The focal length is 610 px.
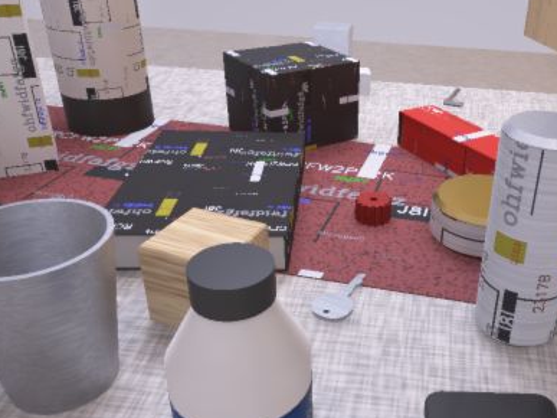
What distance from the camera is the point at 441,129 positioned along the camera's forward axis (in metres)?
0.570

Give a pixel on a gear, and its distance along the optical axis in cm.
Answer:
(373,208), 48.1 cm

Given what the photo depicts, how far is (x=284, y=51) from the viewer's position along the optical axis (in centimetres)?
65.2

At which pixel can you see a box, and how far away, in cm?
(294, 92), 59.6 cm

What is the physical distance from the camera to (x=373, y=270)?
1.414 ft

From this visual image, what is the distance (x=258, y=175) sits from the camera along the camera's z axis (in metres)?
0.512

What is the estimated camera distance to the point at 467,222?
0.424 meters

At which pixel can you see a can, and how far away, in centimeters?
(534, 224), 30.6 centimeters

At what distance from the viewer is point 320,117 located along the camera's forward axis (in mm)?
622

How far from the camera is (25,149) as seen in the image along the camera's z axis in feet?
1.922
